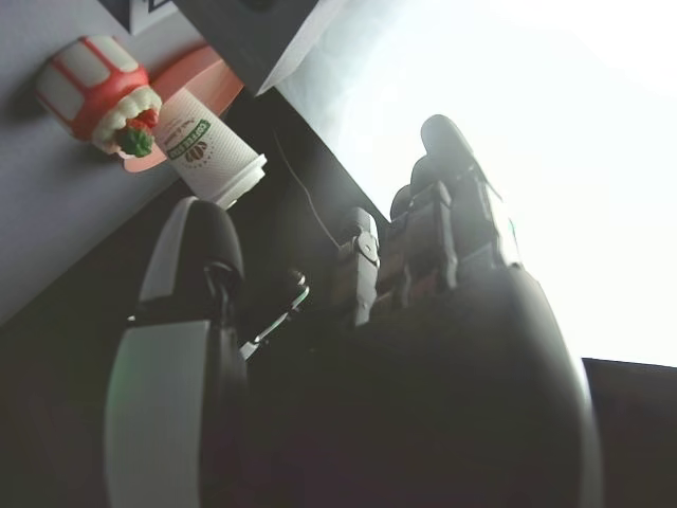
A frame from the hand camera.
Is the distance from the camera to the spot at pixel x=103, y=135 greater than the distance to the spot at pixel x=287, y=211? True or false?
false

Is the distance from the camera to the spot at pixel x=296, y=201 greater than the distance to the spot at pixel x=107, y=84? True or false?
true

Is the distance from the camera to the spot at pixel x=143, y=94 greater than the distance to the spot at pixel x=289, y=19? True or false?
true

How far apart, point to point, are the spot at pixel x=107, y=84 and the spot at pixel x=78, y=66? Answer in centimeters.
1.6

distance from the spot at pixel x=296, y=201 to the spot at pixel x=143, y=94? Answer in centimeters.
56.3

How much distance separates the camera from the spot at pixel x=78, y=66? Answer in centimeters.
19.2

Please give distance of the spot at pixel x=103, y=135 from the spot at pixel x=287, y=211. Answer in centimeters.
56.7

